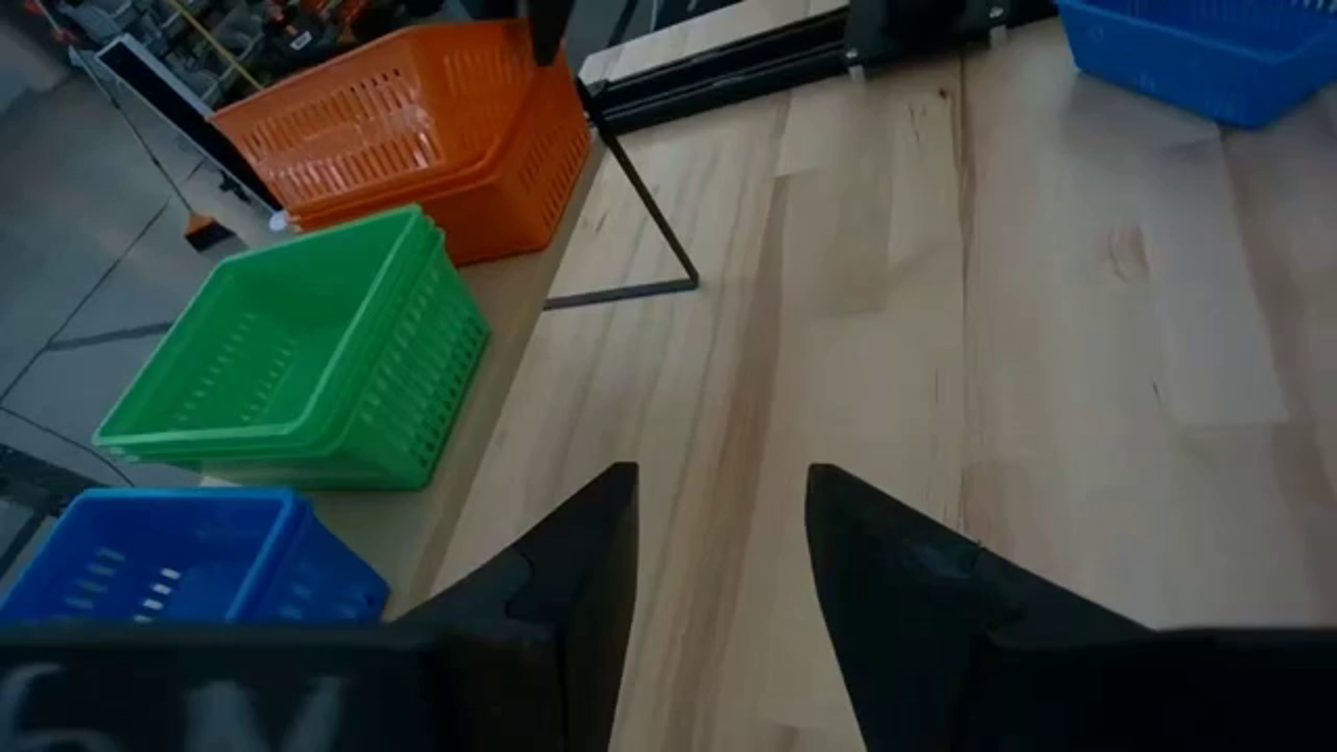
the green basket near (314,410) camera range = 23.6 cm
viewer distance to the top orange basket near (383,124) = 31.7 cm
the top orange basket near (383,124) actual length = 15.8 cm
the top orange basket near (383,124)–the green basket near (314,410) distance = 15.5 cm
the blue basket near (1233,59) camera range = 36.8 cm
